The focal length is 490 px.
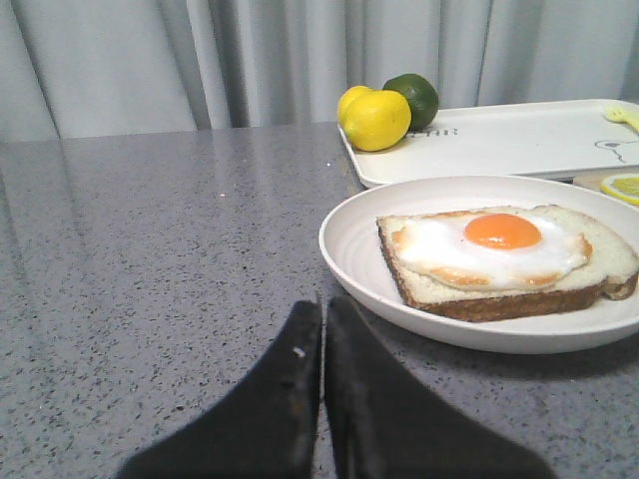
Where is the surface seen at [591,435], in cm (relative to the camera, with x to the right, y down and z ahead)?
(10.1, 8.1, 18.4)

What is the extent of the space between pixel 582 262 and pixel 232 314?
0.19 metres

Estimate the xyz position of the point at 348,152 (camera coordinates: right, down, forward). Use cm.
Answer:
(3.0, -6.8, 51.2)

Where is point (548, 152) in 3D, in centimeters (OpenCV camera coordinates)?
(23.8, -6.8, 51.3)

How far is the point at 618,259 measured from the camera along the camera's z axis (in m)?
0.27

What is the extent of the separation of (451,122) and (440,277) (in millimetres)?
440

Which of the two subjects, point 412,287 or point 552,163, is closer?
point 412,287

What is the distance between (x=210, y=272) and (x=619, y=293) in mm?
233

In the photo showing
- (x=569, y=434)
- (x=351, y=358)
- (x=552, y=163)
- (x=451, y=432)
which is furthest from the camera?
(x=552, y=163)

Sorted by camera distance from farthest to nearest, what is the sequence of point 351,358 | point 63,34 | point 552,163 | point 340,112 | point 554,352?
1. point 63,34
2. point 340,112
3. point 552,163
4. point 554,352
5. point 351,358

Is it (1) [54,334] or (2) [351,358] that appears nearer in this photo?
(2) [351,358]

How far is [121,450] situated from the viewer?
192 mm

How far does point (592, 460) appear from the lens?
0.17 m

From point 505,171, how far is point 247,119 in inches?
15.81

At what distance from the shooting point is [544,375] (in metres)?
0.21

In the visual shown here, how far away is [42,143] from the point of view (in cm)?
69.1

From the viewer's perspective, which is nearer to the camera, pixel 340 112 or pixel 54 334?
pixel 54 334

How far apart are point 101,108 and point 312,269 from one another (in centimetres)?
50.6

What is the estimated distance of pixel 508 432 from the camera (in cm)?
18.7

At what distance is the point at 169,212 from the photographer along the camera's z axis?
1.385 feet

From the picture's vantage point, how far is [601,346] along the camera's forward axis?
0.23 metres

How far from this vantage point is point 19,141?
0.69m

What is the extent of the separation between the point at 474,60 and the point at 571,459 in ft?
2.03
